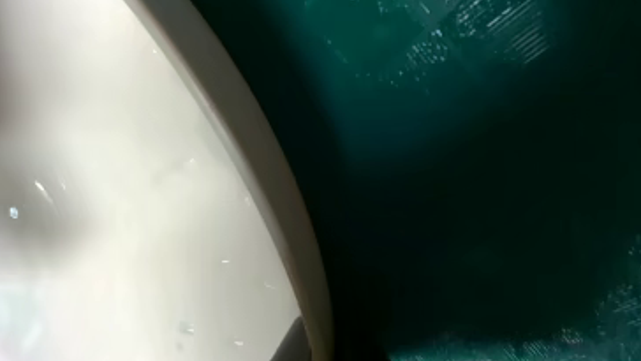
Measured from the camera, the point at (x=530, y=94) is 2.9in away.
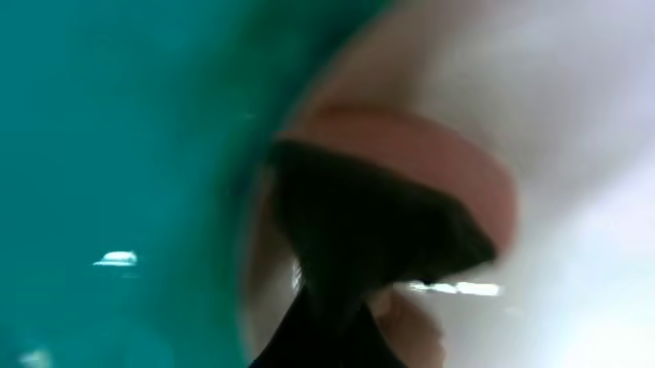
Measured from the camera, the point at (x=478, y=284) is 4.3in away.
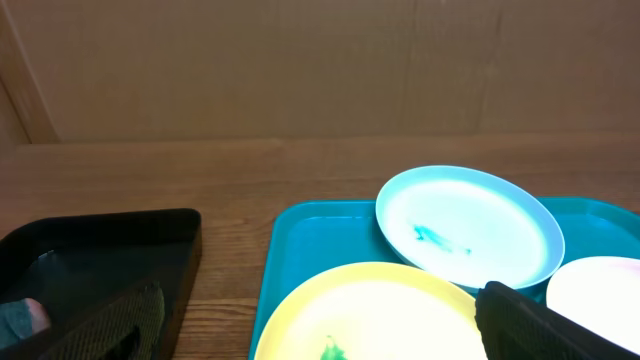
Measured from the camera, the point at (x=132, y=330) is 3.2in away.
